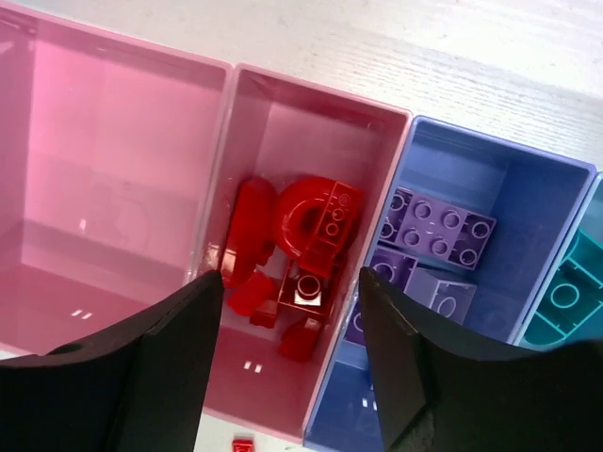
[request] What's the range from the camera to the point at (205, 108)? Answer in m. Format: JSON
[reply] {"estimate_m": 0.220}
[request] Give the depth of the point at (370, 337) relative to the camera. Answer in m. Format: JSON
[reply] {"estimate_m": 0.124}
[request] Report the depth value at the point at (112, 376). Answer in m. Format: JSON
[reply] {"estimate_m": 0.064}
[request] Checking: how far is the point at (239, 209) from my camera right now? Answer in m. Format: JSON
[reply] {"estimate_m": 0.199}
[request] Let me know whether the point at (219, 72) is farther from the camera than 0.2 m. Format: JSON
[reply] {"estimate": false}
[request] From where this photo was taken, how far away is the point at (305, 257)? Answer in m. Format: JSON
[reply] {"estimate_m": 0.198}
